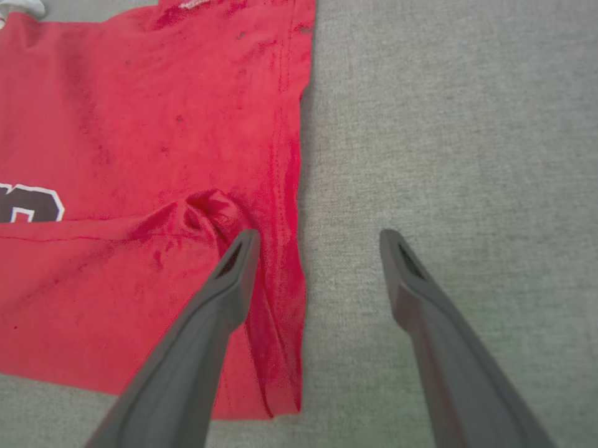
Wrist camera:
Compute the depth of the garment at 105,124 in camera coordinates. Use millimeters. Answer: ~185 mm
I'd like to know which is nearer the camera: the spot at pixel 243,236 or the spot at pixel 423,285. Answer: the spot at pixel 423,285
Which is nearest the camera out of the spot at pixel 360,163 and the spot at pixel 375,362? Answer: the spot at pixel 375,362
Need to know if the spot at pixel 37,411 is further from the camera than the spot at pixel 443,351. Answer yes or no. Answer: yes
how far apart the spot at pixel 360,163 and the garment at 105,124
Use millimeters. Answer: ~155 mm
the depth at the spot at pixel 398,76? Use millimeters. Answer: ~146 mm
